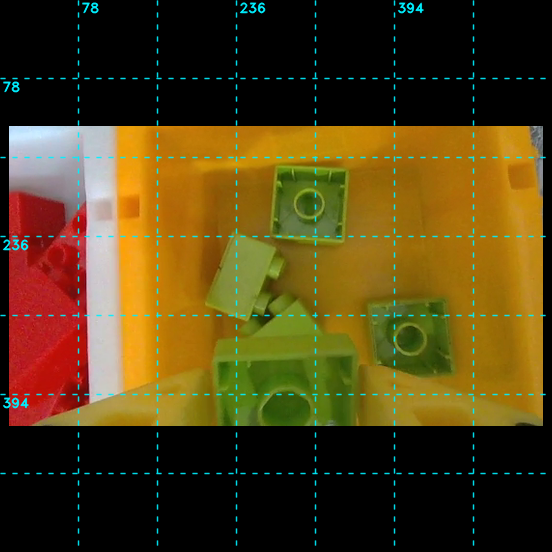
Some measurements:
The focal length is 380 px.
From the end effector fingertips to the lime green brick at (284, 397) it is 3 millimetres.
